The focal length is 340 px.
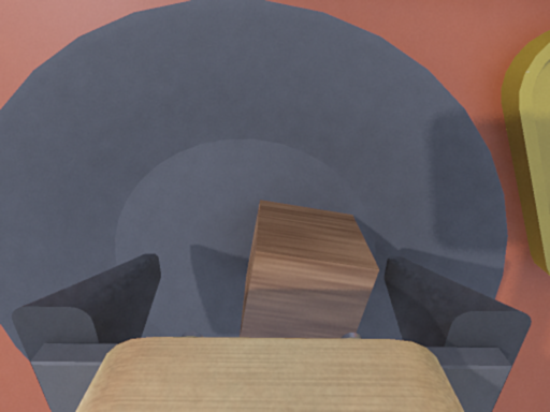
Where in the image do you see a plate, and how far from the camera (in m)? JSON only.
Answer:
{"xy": [226, 140], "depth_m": 0.127}

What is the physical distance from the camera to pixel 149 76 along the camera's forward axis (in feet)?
0.348

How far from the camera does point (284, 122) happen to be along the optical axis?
0.399ft

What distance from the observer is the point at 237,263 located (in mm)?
150

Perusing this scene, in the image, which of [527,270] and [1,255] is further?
[527,270]

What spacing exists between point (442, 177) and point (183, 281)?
0.375ft

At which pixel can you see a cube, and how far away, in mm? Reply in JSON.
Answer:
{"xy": [305, 274], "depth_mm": 106}

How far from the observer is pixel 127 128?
11.8 cm

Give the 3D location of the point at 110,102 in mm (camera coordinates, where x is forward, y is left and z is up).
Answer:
(110, 53, 33)

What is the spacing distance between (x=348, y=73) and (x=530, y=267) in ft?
0.423

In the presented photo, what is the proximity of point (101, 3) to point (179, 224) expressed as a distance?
0.082 metres

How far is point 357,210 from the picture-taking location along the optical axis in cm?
14.0

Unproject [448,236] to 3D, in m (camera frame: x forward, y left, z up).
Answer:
(0.132, -0.067, -0.012)

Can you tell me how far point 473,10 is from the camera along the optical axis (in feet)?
0.374

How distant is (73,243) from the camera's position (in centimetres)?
13.9

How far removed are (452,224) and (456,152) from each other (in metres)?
0.030

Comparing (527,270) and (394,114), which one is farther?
(527,270)

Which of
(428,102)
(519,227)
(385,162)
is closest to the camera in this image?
(428,102)

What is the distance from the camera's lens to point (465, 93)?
4.93 inches
